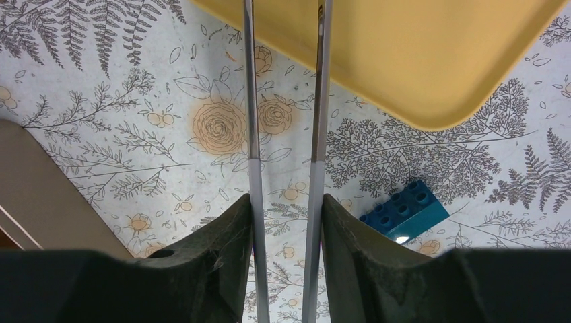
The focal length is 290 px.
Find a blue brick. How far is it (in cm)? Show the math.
Location: (401, 218)
Endpoints: (391, 196), (417, 236)
Size in the image = √((417 - 391)² + (236 - 196)²) = 48 px
Physical size ≈ 3.6 cm
Distance from the camera = focal length × physical size / size in the image = 290 × 3.6 / 48 = 21.8 cm
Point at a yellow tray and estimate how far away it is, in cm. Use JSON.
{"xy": [427, 54], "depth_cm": 19.0}
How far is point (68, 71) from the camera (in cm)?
19.8
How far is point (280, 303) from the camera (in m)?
0.30
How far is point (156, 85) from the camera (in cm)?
20.2
